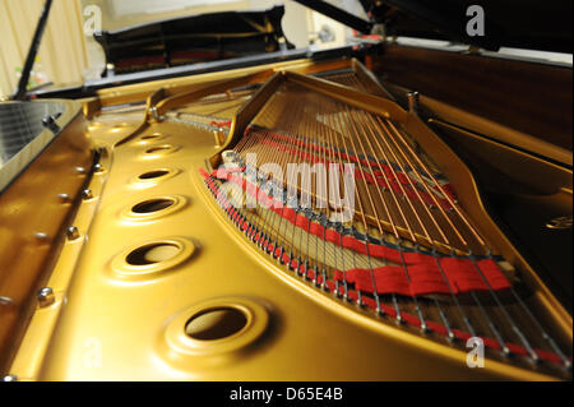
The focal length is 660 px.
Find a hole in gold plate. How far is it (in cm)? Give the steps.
Position in the image: (216, 323)
Edges: (185, 329), (246, 317)
Span in pixels = √((246 − 185)² + (329 − 317)²) = 62 px
Actual span ≈ 7.5 cm
Distance = focal length × actual span / span in pixels = 660 × 7.5 / 62 = 79.8 cm
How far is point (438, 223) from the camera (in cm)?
94.7
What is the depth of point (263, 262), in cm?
85.5
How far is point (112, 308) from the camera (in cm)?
79.2
